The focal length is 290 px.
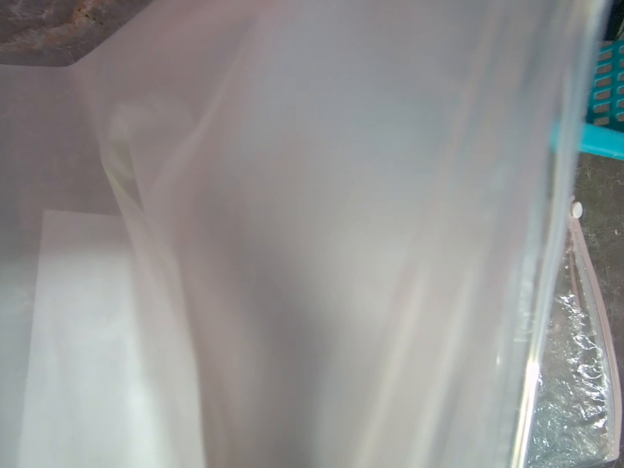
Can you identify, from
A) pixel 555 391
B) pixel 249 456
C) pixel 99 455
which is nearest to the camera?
pixel 249 456

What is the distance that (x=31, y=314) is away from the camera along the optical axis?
14.5cm

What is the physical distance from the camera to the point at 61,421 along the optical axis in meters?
0.153

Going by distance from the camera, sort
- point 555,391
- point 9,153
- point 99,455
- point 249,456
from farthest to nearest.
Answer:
1. point 555,391
2. point 99,455
3. point 9,153
4. point 249,456

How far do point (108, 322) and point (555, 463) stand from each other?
449 mm

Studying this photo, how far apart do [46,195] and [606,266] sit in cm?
53.9

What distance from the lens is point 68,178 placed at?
151mm

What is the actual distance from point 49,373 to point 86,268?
0.057m

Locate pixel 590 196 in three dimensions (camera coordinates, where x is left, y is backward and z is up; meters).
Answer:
(-0.308, -0.362, 0.041)

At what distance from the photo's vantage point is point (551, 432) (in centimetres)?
33.8

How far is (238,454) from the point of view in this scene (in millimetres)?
169

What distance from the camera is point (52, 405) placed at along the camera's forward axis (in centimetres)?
15.1

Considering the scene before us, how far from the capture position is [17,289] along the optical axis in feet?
0.468

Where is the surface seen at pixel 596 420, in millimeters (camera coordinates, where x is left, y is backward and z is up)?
(-315, -372, -195)

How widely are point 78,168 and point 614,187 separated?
0.534 metres

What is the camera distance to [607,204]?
0.375 meters

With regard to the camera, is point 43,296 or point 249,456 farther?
point 43,296

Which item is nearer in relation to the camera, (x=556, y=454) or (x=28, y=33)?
(x=28, y=33)

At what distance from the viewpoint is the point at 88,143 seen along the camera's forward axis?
0.508 ft

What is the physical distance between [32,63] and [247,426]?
0.229 metres

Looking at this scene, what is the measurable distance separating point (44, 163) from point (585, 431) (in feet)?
1.810

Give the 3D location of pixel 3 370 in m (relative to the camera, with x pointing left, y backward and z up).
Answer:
(0.167, -0.141, -0.069)
